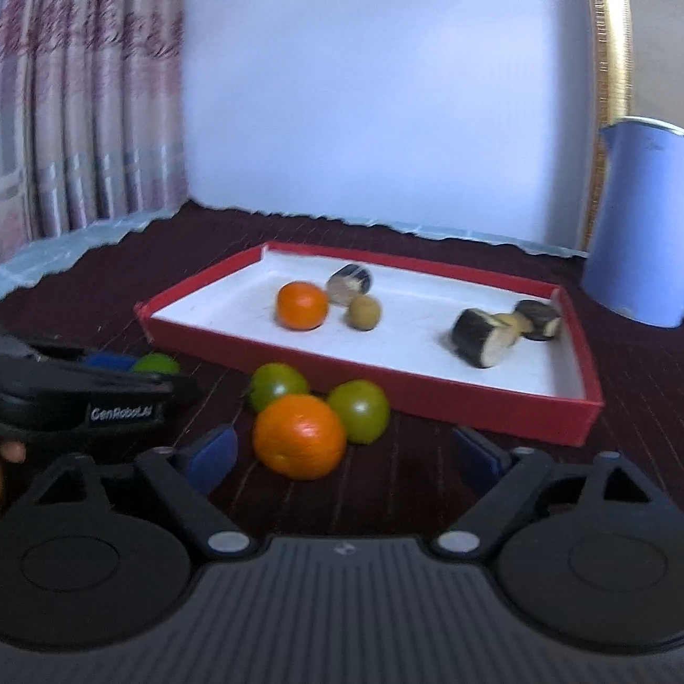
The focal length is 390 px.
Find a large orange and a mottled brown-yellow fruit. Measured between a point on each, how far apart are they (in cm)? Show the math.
Large orange: at (297, 435), depth ≈ 16.9 cm
Mottled brown-yellow fruit: at (364, 310), depth ≈ 30.9 cm
Difference across the image ≈ 7.3 cm
Depth difference = 30.9 − 16.9 = 14.0 cm
Distance = √(difference across the image² + depth difference²) = √(7.3² + 14.0²) = 15.8 cm
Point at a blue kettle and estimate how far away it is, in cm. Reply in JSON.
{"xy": [645, 267], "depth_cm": 34.0}
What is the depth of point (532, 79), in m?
0.664
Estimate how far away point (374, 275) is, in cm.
39.6
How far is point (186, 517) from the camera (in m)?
0.062
